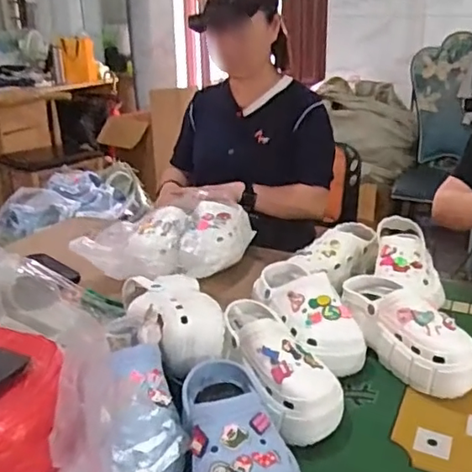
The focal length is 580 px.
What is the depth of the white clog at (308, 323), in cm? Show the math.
Endpoints: (265, 266), (364, 365)
True span ≈ 22.3 cm
Span in pixels = √((364 − 265)² + (365 − 266)²) = 140 px
Distance from the camera = focal length × true span / span in pixels = 580 × 22.3 / 140 = 92.4 cm
